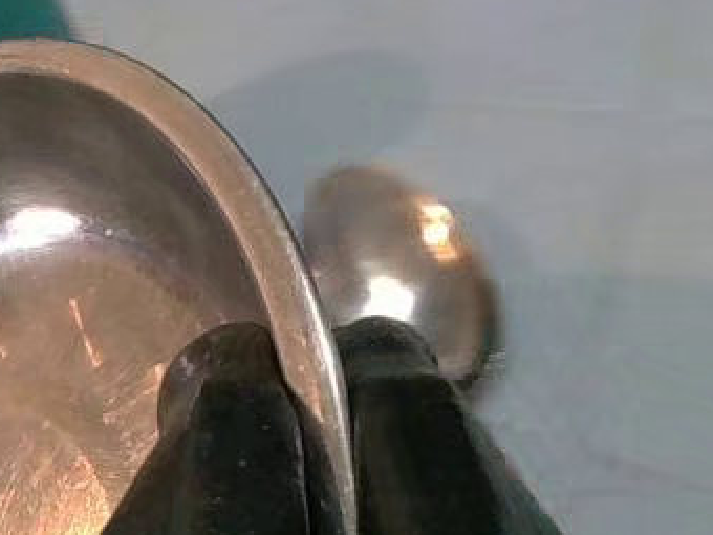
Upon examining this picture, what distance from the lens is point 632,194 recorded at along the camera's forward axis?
203mm

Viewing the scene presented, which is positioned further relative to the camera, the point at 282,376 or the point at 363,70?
the point at 363,70

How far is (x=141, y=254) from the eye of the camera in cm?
13.9

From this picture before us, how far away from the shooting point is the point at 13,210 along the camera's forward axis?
6.02 inches

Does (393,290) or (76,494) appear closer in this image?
(76,494)

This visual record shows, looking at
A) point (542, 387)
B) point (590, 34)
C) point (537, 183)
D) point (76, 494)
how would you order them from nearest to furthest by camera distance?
point (76, 494)
point (542, 387)
point (537, 183)
point (590, 34)

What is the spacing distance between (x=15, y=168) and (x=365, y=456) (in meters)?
0.103

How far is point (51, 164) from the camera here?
0.463 ft

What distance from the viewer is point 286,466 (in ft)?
0.215

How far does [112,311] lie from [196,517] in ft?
0.278

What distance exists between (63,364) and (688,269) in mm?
125

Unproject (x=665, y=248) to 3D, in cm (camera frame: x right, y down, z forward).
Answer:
(6.4, -0.4, 18.8)

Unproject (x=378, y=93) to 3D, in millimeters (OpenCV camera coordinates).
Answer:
(6, -55, 273)

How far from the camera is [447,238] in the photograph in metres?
0.182

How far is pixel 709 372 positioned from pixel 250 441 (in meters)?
0.120

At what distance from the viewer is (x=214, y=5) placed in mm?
374

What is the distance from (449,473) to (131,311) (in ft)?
0.276

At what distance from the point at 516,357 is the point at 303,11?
0.683ft

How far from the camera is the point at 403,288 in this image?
0.175 metres

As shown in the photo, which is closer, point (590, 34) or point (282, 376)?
point (282, 376)

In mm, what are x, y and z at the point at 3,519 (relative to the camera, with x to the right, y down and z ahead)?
(-58, 41, 131)

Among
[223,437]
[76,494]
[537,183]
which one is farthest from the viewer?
[537,183]

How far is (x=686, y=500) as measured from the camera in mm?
146
